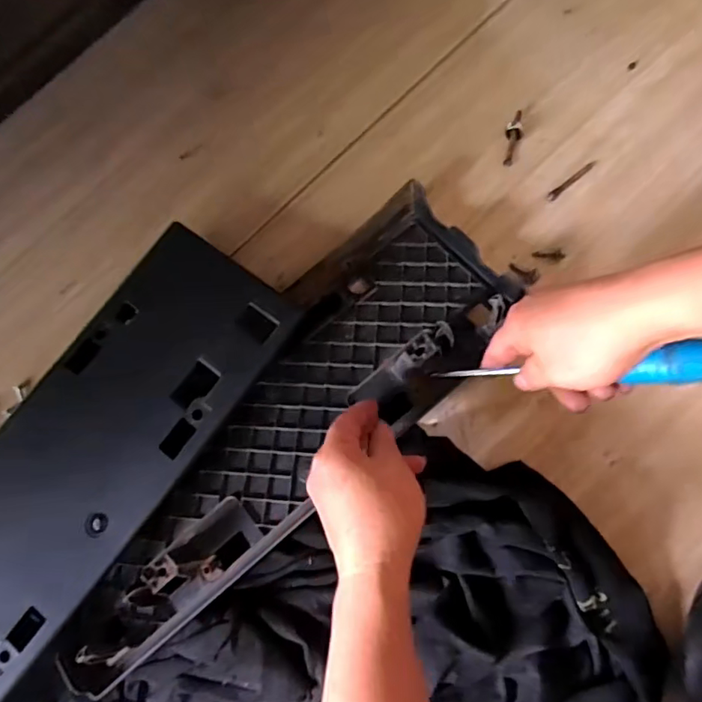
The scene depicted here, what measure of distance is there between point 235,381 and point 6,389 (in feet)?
0.778

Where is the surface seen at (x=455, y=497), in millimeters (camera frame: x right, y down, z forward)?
(85, 119, 448)

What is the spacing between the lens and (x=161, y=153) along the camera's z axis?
1.756 feet

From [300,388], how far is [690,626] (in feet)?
1.229

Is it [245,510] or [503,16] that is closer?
[245,510]

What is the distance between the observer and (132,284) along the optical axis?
470 mm

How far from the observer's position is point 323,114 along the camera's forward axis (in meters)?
0.556

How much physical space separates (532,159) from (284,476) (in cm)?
37.6

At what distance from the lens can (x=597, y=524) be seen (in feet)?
1.566

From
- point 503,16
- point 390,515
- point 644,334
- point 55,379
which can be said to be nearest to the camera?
point 644,334

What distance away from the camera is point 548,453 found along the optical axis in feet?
1.586

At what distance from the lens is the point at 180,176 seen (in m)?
0.527

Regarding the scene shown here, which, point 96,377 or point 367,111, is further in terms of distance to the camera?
point 367,111

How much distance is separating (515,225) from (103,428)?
1.319 feet

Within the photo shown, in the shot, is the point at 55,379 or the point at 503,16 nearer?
the point at 55,379

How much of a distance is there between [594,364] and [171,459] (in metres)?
0.303

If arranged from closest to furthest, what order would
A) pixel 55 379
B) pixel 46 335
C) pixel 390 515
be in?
pixel 390 515 < pixel 55 379 < pixel 46 335

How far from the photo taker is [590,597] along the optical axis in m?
0.437

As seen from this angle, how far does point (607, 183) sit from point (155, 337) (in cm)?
43.4

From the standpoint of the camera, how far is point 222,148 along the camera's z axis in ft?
1.771

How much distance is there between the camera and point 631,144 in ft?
1.740

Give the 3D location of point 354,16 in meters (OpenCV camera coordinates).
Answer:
(0.004, -0.352, 0.589)

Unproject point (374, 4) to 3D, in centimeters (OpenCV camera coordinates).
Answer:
(2.4, -36.5, 58.9)
